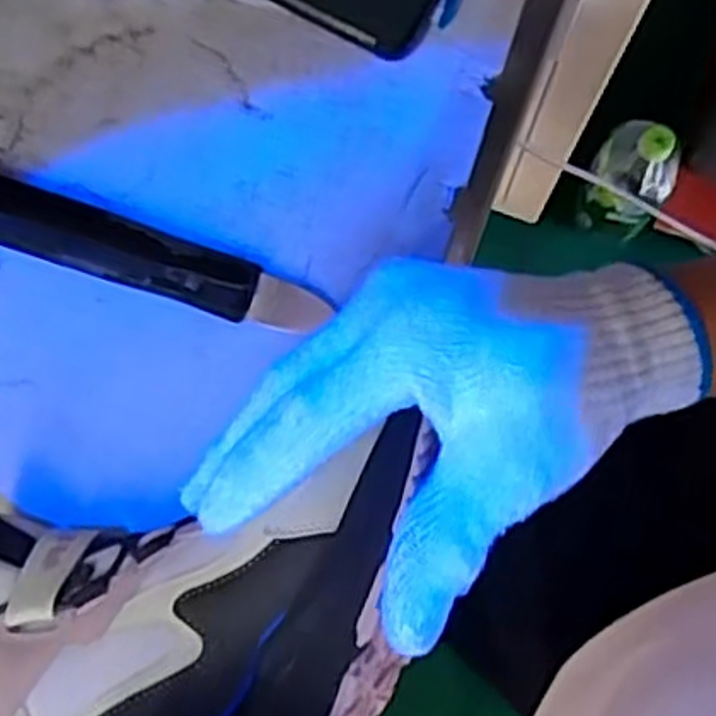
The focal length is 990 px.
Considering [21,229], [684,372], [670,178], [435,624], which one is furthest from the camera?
[670,178]

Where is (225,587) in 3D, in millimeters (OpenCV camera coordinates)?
(-43, 74, 323)

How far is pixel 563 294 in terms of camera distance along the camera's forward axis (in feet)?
1.122

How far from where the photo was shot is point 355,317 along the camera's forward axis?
1.093ft

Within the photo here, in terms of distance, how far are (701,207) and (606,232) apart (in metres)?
0.119

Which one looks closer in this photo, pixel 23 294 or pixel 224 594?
pixel 224 594

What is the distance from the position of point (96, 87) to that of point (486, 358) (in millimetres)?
229

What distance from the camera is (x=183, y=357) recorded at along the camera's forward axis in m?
0.411

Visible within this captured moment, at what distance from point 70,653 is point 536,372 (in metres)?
0.181

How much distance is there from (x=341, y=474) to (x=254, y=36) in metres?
0.219

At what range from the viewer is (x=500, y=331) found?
0.319 m

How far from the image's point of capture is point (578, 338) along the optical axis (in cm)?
32.8

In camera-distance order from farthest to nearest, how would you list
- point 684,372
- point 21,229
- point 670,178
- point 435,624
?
point 670,178 > point 21,229 > point 684,372 > point 435,624

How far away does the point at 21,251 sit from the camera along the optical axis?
415mm

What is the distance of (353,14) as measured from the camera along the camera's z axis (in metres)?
0.420

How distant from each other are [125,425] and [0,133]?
0.143 metres

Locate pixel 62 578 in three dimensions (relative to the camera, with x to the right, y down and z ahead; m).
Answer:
(-0.105, 0.078, 0.354)

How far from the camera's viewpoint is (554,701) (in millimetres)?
447

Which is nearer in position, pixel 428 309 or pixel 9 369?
pixel 428 309

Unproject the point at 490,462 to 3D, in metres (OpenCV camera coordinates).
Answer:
(0.042, 0.033, 0.315)

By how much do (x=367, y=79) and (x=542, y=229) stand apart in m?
0.683

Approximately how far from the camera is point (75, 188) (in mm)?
427

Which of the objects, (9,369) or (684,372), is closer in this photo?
(684,372)
